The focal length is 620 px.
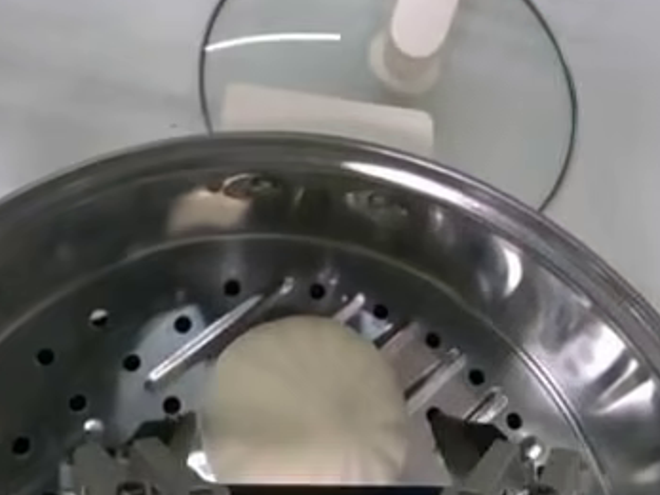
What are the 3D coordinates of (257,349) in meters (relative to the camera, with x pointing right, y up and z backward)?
(-0.025, -0.035, -0.211)

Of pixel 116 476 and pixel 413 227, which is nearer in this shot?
pixel 116 476

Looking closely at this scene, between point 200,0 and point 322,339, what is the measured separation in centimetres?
35.3

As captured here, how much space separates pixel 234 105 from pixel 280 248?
0.211ft

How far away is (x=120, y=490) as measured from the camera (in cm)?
14.6

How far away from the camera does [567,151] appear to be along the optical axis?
48.7 cm

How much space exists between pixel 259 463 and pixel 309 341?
0.043 m

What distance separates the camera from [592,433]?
240mm

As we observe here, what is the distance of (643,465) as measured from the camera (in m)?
0.213

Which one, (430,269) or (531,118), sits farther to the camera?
(531,118)

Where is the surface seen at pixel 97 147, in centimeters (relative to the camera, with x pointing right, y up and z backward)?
(-16.0, 6.9, -42.1)

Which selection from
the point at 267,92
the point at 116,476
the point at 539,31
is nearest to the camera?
the point at 116,476

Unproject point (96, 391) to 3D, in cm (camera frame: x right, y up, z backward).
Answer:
(-9.0, -5.5, -23.2)

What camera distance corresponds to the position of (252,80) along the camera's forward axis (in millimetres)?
458

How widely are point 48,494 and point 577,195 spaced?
0.407 m

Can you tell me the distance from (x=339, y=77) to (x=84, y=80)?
185 mm

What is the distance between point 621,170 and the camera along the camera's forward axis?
492 millimetres

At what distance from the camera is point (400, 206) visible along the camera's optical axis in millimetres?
224

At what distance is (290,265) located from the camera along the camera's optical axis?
0.859 feet

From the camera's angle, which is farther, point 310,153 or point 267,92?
point 267,92

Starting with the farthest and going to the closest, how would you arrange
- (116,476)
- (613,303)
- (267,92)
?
(267,92), (613,303), (116,476)

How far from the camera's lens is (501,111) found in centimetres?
48.9
